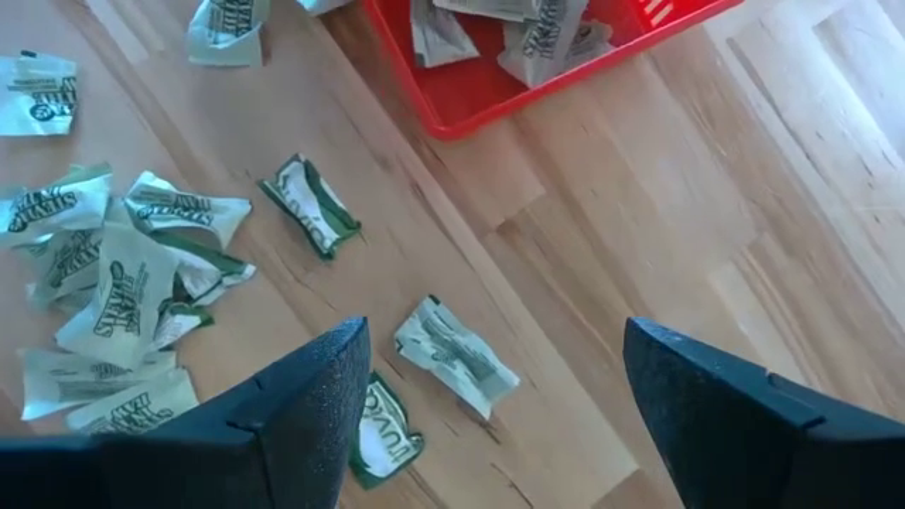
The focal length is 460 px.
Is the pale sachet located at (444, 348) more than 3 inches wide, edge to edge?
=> No.
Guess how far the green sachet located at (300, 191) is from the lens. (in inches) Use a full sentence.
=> From where the picture was taken, the green sachet located at (300, 191) is about 8.6 inches away.
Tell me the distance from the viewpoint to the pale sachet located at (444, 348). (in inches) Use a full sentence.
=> The camera sees the pale sachet located at (444, 348) at a depth of 8.9 inches.
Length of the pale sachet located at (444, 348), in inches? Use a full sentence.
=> At its longest, the pale sachet located at (444, 348) measures roughly 2.3 inches.
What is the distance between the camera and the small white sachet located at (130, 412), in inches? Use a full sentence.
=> The camera depth at the small white sachet located at (130, 412) is 8.1 inches.
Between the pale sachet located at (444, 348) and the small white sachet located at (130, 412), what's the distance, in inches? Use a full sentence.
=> From the pale sachet located at (444, 348) to the small white sachet located at (130, 412) it is 5.7 inches.
